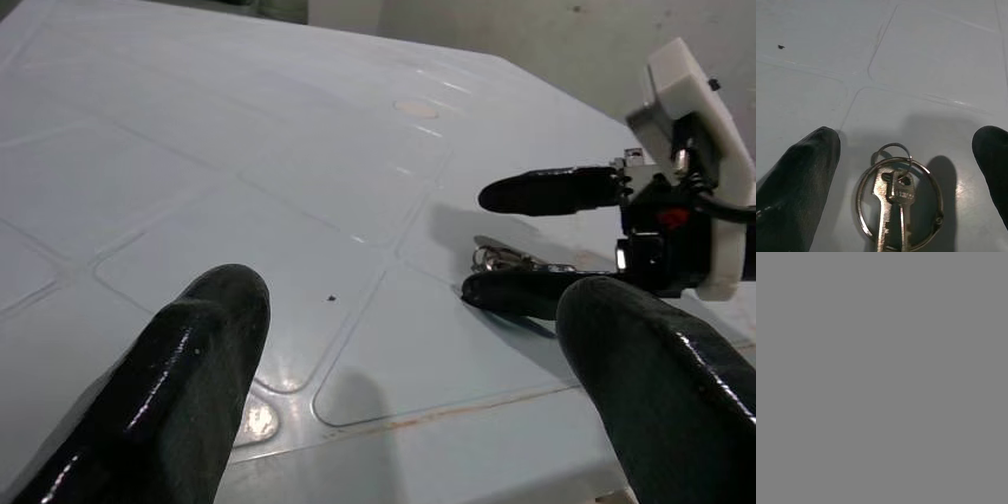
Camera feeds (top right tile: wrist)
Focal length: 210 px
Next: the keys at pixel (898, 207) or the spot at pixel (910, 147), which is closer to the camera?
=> The keys at pixel (898, 207), it seems.
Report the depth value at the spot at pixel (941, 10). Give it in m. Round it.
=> Maybe 0.19 metres.
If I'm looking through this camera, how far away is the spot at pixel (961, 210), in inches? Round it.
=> Estimated at 4 inches.
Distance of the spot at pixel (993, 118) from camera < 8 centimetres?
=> no
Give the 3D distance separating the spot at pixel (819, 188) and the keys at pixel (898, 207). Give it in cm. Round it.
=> Estimated: 4 centimetres.
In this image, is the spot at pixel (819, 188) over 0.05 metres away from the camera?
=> yes
